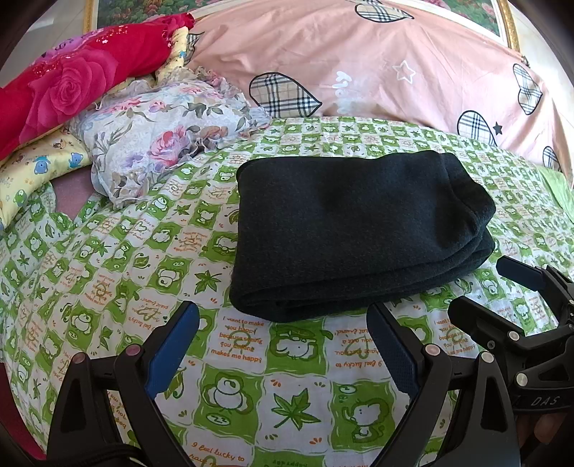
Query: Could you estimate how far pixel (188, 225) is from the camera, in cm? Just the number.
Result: 25.5
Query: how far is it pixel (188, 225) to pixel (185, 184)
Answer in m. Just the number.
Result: 0.108
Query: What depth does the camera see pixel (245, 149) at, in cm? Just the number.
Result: 39.7
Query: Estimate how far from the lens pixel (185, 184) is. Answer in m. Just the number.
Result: 0.324
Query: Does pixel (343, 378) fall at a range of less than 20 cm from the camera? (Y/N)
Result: Y
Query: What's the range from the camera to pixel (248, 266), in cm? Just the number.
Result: 13.6
